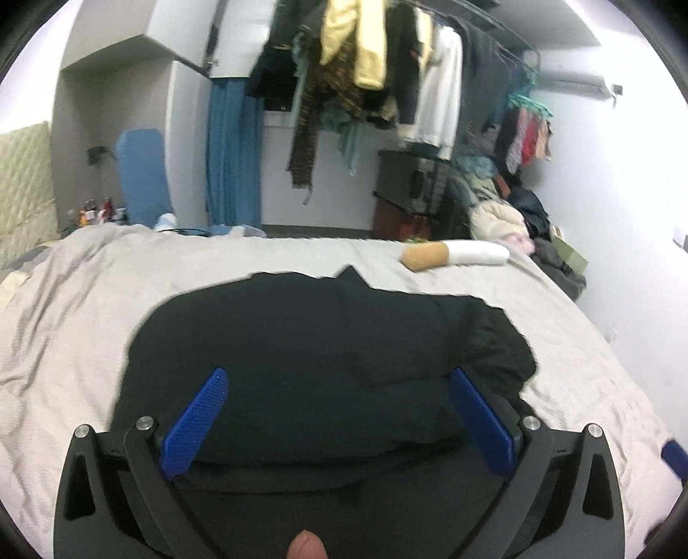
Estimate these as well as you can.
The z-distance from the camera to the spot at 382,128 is 1.80 meters.
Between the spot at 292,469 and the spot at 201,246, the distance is 0.65 meters.
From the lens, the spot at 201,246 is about 0.66 meters away.
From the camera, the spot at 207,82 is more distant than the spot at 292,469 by 1.00 meters.
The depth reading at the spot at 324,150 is 1.91 meters.
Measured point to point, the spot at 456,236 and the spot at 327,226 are 1.12 meters apart.
